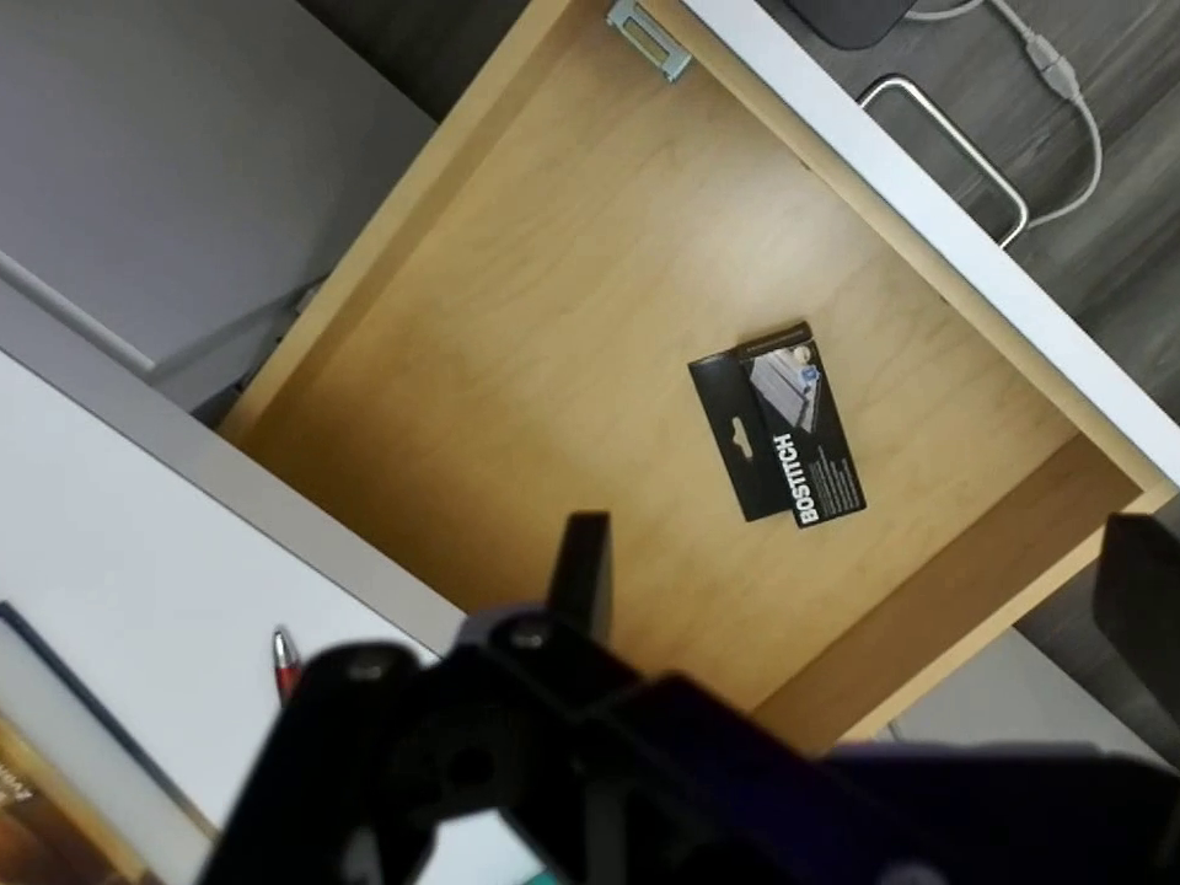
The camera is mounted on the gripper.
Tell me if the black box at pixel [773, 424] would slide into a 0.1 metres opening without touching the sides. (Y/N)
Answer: Y
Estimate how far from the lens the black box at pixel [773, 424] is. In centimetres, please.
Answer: 50.9 centimetres
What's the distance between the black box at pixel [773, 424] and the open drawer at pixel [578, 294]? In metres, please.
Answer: 0.132 metres
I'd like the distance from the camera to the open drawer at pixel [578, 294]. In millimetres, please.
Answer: 503 millimetres
